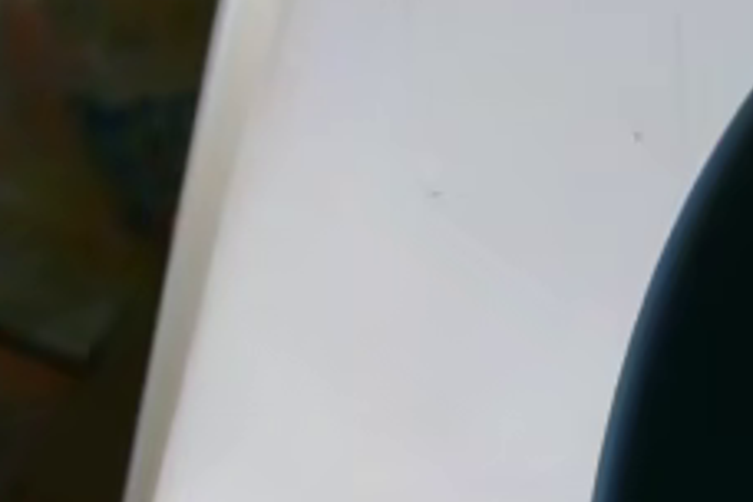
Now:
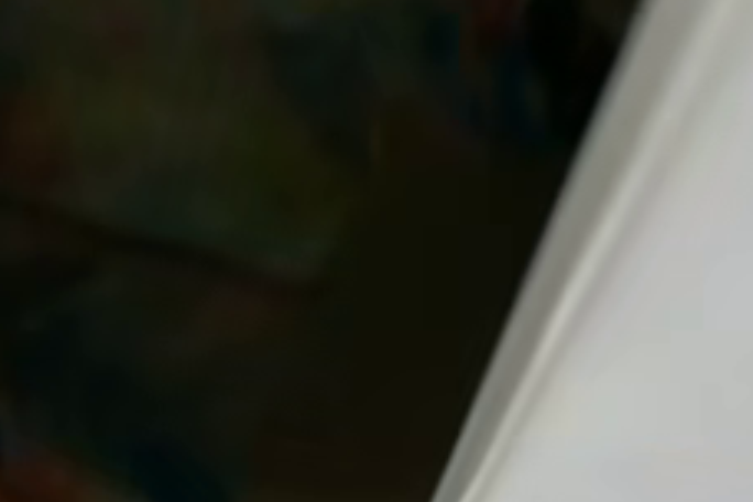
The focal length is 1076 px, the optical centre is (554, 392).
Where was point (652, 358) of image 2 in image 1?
[246, 475]
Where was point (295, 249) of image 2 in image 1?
[71, 322]
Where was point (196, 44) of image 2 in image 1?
[2, 105]
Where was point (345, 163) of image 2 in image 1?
[140, 241]
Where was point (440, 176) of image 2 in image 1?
hidden
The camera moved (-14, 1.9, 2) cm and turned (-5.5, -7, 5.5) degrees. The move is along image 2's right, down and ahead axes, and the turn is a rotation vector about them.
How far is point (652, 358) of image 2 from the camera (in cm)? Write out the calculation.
Same point in image 1: (246, 475)
Lens distortion: small
Without the rotation = (246, 475) rotated by (5.5, 7, -5.5) degrees = (389, 393)
Disparity in x = 389 - 652 = -263 px
Pixels from centre = 389 - 554 = -165 px
Depth = (focal length × move right - pixels from centre × move ahead) / disparity = (1076 × (-14) - (-165) × 2) / (-263) = (-15064 - (-330)) / (-263) = -14734 / (-263) = 56.0 cm
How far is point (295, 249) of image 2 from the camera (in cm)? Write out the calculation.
Same point in image 1: (71, 322)
Lens distortion: small
Without the rotation = (71, 322) rotated by (5.5, 7, -5.5) degrees = (209, 262)
Disparity in x = 209 - 295 = -86 px
Pixels from centre = 209 - 554 = -345 px
Depth = (focal length × move right - pixels from centre × move ahead) / disparity = (1076 × (-14) - (-345) × 2) / (-86) = (-15064 - (-690)) / (-86) = -14374 / (-86) = 167.1 cm
